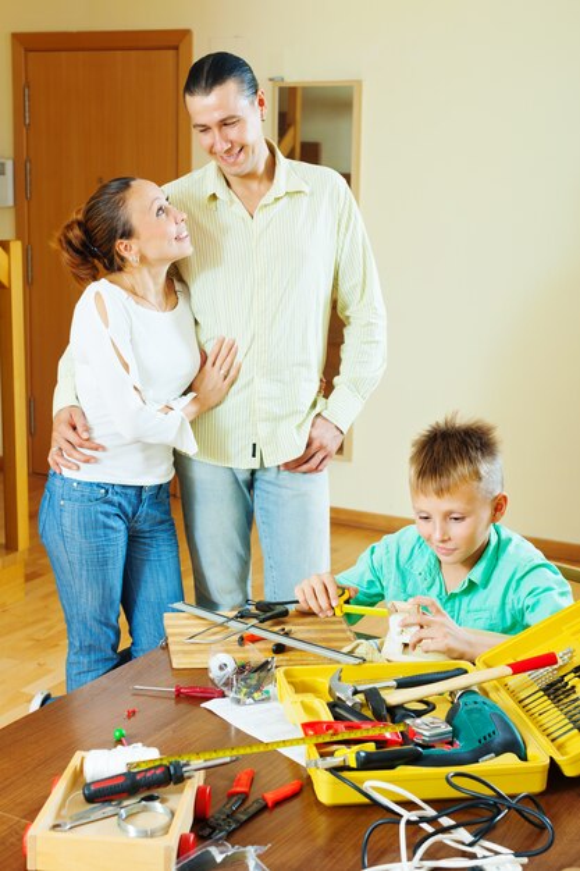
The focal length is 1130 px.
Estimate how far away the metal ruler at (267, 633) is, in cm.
173.5
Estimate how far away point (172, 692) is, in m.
1.576
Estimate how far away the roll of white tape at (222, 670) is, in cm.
161.2
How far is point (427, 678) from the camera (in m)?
1.506
